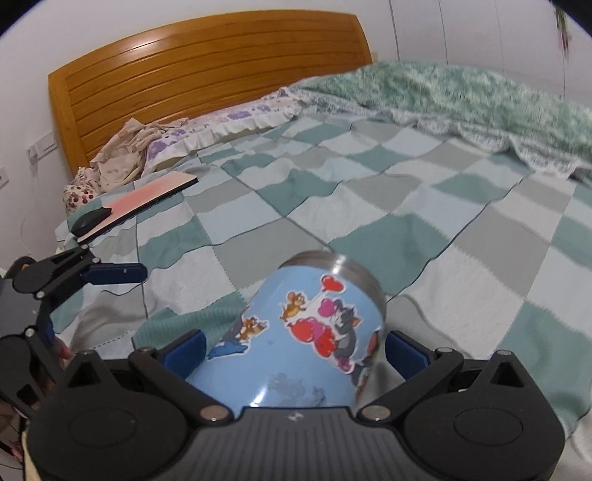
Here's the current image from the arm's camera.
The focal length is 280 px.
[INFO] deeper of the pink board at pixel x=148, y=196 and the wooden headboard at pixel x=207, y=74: The wooden headboard.
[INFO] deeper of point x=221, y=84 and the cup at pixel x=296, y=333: Point x=221, y=84.
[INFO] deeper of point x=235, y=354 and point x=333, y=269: Point x=333, y=269.
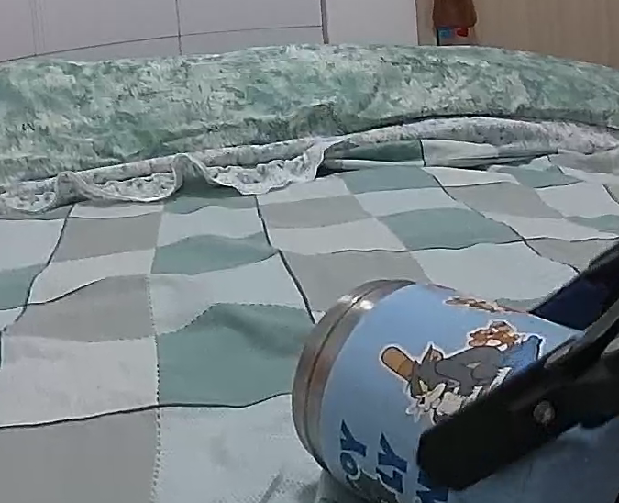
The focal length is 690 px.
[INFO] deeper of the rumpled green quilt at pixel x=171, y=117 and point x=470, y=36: Point x=470, y=36.
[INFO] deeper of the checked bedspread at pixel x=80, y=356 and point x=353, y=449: The checked bedspread at pixel x=80, y=356.
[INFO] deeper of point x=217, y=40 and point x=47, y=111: Point x=217, y=40.
